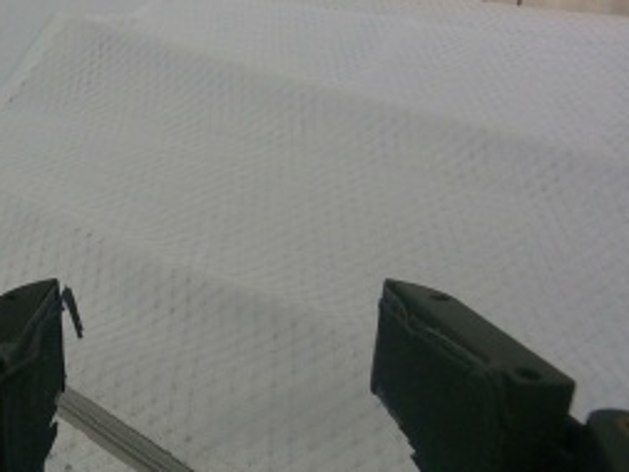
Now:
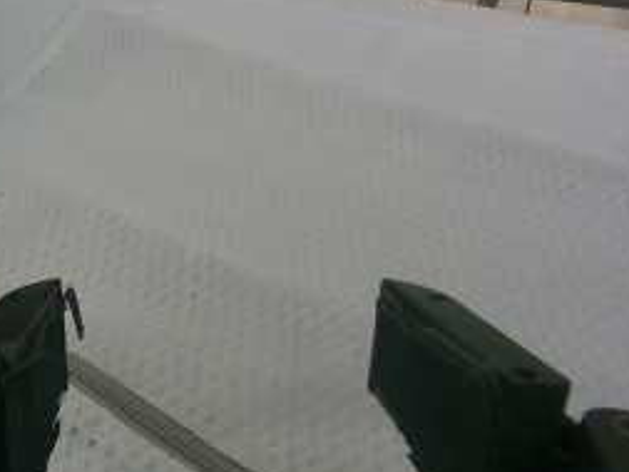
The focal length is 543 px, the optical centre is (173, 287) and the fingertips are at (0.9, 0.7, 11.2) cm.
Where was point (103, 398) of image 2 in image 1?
[78, 421]
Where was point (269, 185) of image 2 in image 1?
[249, 192]
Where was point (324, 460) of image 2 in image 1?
out of view
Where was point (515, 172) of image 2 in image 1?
[500, 168]
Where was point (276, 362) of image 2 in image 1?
[254, 377]
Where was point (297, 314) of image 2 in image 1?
[274, 326]
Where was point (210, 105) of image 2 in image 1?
[189, 112]
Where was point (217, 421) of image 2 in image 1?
[195, 440]
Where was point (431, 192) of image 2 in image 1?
[414, 192]
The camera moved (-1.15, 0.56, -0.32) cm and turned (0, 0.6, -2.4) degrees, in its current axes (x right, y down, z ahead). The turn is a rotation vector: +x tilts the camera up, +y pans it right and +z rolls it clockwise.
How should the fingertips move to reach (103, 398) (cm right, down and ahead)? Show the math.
Same point in image 1: (78, 421)
Lens distortion: small
With the camera's turn undone = (78, 421) rotated by (0, -0.6, 2.4) degrees = (67, 417)
Parallax in x = 67 - 103 = -36 px
Pixels from centre = 67 - 173 = -106 px
Depth = (focal length * move right - pixels from centre * move ahead) / parallax = (543 * (-1.15) - (-106) * (-0.32)) / (-36) = (-624.45 - 33.92) / (-36) = -658.37 / (-36) = 18.3 cm
Right of the camera = (x - centre x) * depth / focal length = (103 - 173) * 18.3 / 543 = -2.4 cm
Down from the camera = (y - centre y) * depth / focal length = (398 - 287) * 18.3 / 543 = 3.7 cm
Offset = (right, down, depth) - fingertips = (-2.4, 3.7, 18.3) - (0.9, 0.7, 11.2) = (-3.3, 3.0, 7.1) cm
If I closed now, would that point be between the fingertips? no
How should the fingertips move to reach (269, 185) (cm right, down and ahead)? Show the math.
Same point in image 1: (249, 192)
Lens distortion: small
With the camera's turn undone = (249, 192) rotated by (0, -0.6, 2.4) degrees = (247, 195)
Parallax in x = 247 - 269 = -22 px
Pixels from centre = 247 - 173 = 74 px
Depth = (focal length * move right - pixels from centre * move ahead) / parallax = (543 * (-1.15) - 74 * (-0.32)) / (-22) = (-624.45 - (-23.68)) / (-22) = -600.77 / (-22) = 27.3 cm
Right of the camera = (x - centre x) * depth / focal length = (269 - 173) * 27.3 / 543 = 4.8 cm
Down from the camera = (y - centre y) * depth / focal length = (185 - 287) * 27.3 / 543 = -5.1 cm
Offset = (right, down, depth) - fingertips = (4.8, -5.1, 27.3) - (0.9, 0.7, 11.2) = (3.9, -5.8, 16.1) cm
If I closed now, would that point be between the fingertips? no
